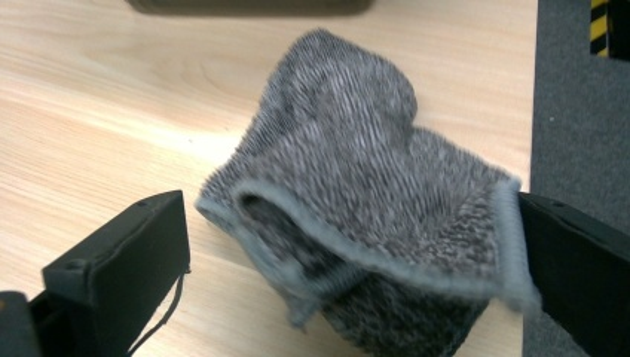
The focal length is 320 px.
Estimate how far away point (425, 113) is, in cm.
19.4
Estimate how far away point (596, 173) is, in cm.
85.9
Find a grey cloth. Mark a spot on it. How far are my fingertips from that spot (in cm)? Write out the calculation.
Where the fingertips would meet: pixel (340, 197), depth ≈ 11.2 cm
Grey cloth: pixel (372, 201), depth ≈ 12.2 cm
Forward = object depth − fingertip depth = 12.2 − 11.2 = 1.0 cm
Right of the fingertips ≈ 1.3 cm
Down from the fingertips ≈ 0.2 cm
Distance = √(forward² + right² + down²) = √(1.0² + 1.3² + 0.2²) = 1.7 cm
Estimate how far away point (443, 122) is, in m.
0.19
